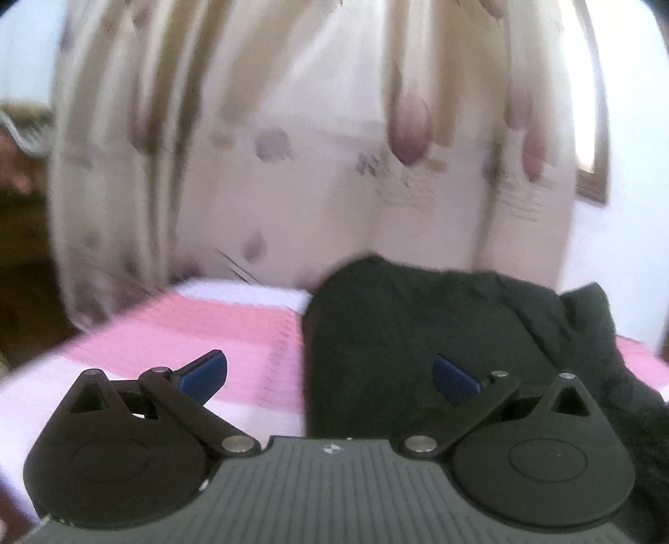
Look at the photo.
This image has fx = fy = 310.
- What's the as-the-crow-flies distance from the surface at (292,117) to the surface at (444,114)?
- 33.3 cm
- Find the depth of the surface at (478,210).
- 59.8 cm
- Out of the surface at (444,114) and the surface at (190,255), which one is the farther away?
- the surface at (190,255)
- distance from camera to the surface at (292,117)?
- 62.6 cm
